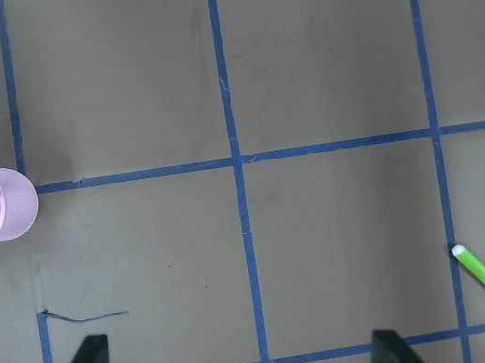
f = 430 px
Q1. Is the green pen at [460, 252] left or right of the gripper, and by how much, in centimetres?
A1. Right 28.2 centimetres.

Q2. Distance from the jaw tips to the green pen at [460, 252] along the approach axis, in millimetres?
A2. 336 millimetres.

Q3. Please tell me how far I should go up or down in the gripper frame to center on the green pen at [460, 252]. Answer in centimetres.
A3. Down 5.5 centimetres.

